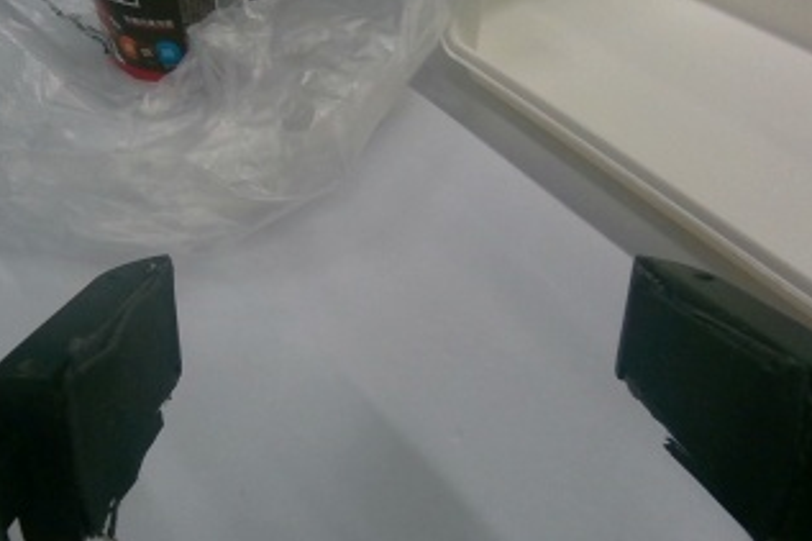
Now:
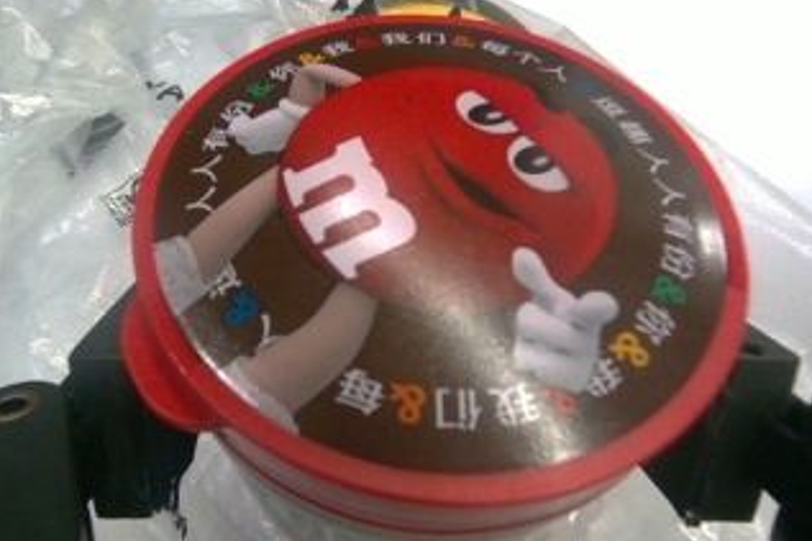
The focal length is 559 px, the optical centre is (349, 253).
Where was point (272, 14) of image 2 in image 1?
out of view
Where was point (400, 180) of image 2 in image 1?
out of view
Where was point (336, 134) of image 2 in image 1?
out of view
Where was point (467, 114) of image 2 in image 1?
out of view
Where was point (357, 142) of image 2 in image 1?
out of view
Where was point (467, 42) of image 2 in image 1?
out of view
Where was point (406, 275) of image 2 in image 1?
out of view
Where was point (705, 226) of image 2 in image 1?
out of view
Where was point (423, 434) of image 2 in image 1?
out of view
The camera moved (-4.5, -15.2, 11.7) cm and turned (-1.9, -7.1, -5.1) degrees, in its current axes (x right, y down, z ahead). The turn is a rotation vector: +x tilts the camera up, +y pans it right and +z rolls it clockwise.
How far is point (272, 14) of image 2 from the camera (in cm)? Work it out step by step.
Same point in image 1: out of view, so can't triangulate
Estimated depth ≈ 21.7 cm
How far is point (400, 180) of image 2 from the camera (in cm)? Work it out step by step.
Same point in image 1: out of view, so can't triangulate
Estimated depth ≈ 7.1 cm
